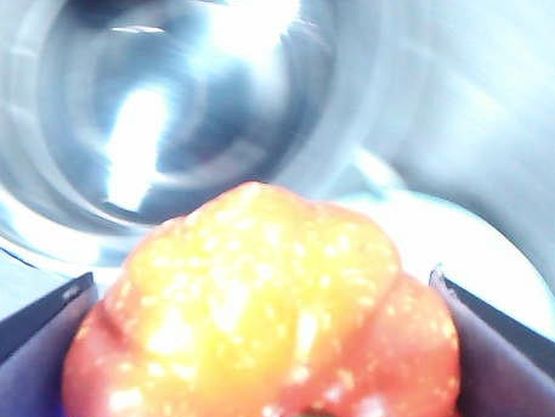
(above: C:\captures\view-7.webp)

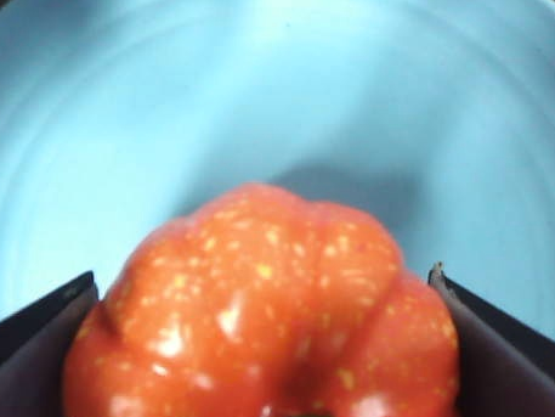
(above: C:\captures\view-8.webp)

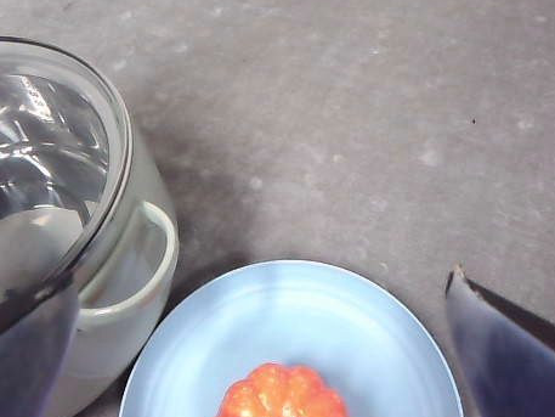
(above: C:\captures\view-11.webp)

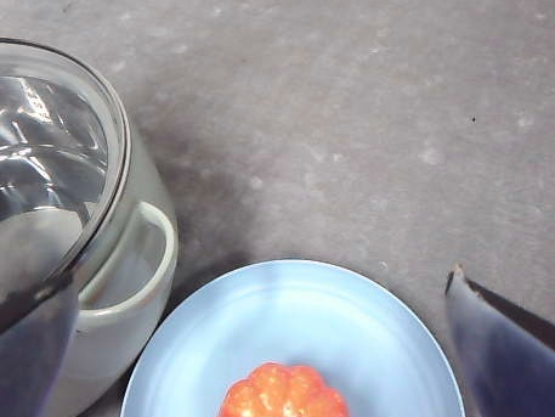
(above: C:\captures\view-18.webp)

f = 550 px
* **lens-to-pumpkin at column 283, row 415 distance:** 292 millimetres
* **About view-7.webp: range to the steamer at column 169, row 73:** 365 millimetres
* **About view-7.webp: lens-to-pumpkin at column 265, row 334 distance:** 91 millimetres
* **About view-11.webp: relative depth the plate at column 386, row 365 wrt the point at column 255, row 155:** -108 millimetres
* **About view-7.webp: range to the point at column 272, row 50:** 374 millimetres
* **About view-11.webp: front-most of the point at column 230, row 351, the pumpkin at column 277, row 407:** the pumpkin at column 277, row 407
